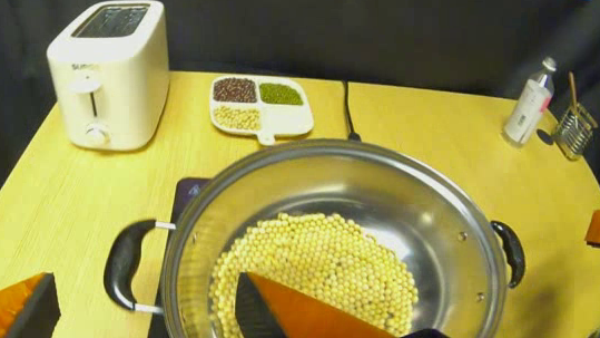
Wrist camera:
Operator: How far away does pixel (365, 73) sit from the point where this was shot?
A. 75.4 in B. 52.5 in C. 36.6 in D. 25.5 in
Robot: D
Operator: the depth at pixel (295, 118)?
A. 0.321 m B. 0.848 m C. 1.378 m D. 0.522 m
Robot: D
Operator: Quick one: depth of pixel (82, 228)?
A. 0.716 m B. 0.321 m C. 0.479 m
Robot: B
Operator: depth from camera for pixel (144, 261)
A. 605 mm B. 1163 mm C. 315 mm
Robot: C
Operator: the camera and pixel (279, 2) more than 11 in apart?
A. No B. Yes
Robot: B
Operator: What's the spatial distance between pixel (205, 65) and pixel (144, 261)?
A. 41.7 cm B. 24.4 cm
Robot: A
